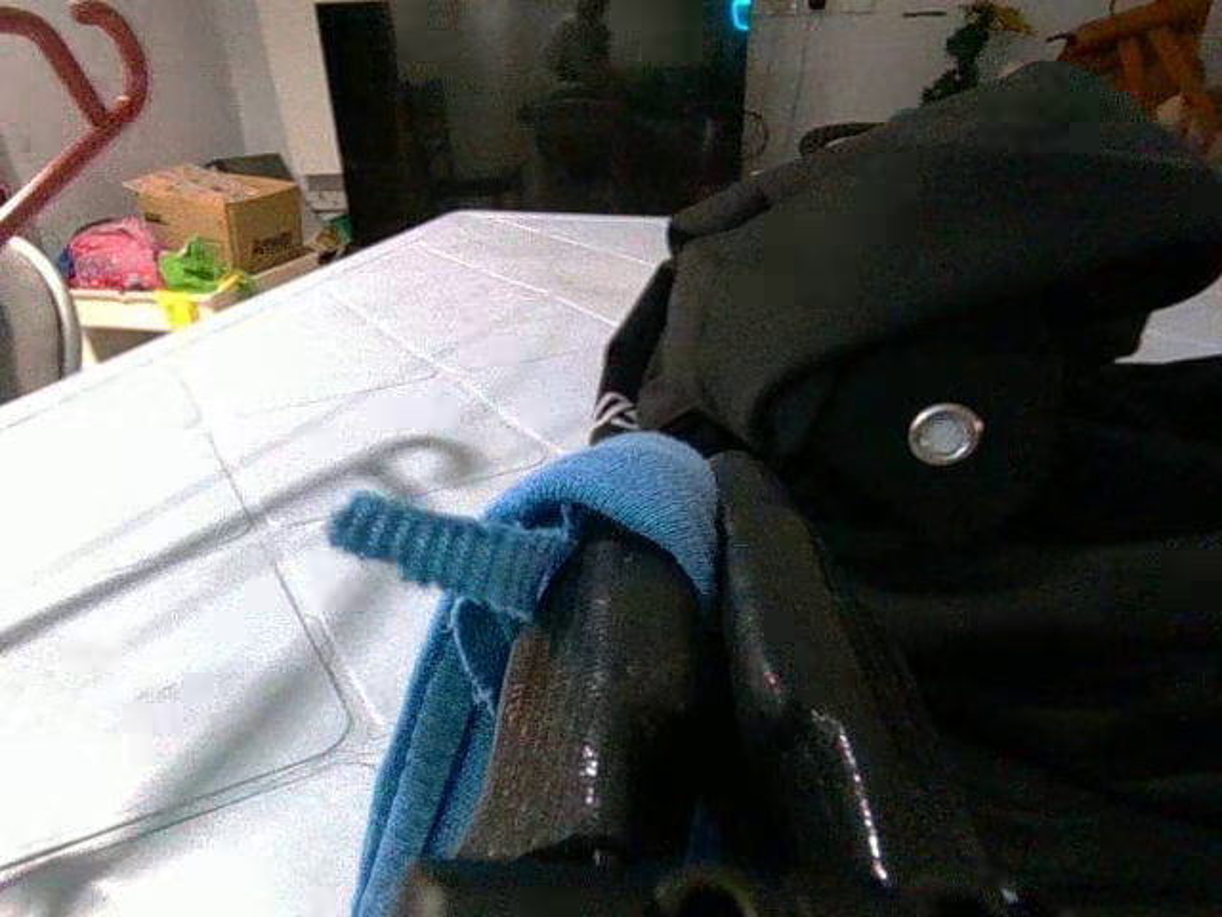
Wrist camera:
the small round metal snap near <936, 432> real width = 1.4 centimetres
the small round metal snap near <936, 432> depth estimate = 15.2 centimetres
